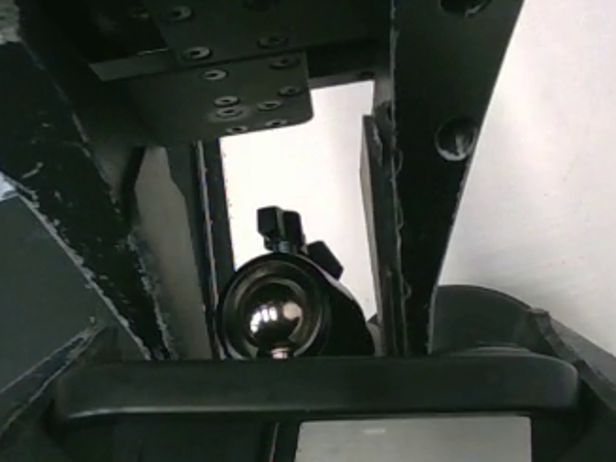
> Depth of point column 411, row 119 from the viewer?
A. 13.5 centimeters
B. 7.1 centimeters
A. 13.5 centimeters
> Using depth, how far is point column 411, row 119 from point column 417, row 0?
2.5 centimeters
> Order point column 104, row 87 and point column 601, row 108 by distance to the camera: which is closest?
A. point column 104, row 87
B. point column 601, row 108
A. point column 104, row 87
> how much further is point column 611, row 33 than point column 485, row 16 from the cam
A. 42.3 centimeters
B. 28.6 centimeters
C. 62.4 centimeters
B. 28.6 centimeters
